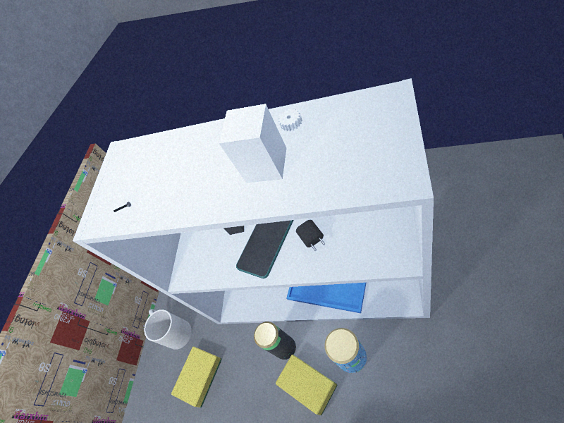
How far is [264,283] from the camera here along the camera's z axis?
682 millimetres

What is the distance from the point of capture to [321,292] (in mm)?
881

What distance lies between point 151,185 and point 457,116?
2032 mm

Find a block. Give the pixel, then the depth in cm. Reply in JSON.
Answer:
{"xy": [254, 144], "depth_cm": 43.1}

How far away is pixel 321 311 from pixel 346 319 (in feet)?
0.192

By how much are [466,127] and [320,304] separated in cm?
167.3

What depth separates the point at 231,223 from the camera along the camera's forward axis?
18.98 inches

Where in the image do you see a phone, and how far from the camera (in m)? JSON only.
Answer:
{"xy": [263, 248], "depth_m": 0.711}

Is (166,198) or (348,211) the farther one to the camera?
(166,198)

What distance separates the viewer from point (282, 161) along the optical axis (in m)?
0.491

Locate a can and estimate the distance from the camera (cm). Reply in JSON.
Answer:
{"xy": [274, 340], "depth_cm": 73.8}

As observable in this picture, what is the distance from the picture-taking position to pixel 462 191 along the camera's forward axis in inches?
36.04

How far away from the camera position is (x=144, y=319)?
1.334m

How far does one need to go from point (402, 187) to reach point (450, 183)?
23.22 inches

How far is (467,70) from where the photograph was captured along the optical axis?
2.272 metres

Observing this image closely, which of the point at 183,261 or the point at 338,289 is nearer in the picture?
the point at 183,261

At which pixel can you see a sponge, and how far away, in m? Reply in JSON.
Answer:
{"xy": [306, 385], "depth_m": 0.764}

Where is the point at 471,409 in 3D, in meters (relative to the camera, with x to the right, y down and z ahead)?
(0.354, 0.368, 0.690)

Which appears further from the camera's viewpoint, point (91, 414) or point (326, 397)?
point (91, 414)

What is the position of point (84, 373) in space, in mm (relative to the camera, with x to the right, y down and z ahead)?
(-577, 474, 1084)

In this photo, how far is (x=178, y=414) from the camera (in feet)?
2.815
